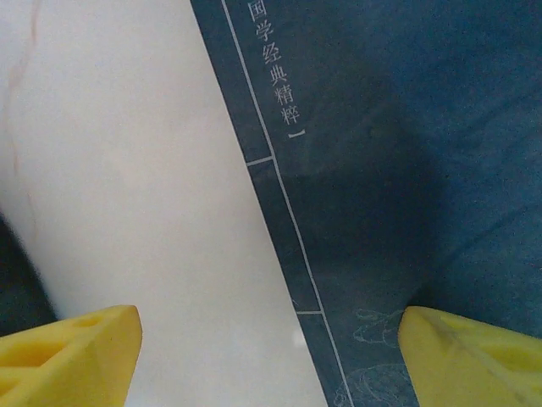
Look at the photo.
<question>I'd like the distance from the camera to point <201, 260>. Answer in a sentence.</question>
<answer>Point <201, 260> lies at roughly 0.125m from the camera.</answer>
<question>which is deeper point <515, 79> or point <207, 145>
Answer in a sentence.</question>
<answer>Between point <207, 145> and point <515, 79>, the one that lies farther from the camera is point <207, 145>.</answer>
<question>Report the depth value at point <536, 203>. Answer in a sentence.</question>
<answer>Looking through the camera, point <536, 203> is about 0.075m away.</answer>
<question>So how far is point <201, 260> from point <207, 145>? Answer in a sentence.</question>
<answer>The 3D distance between point <201, 260> and point <207, 145> comes to 0.044m.</answer>
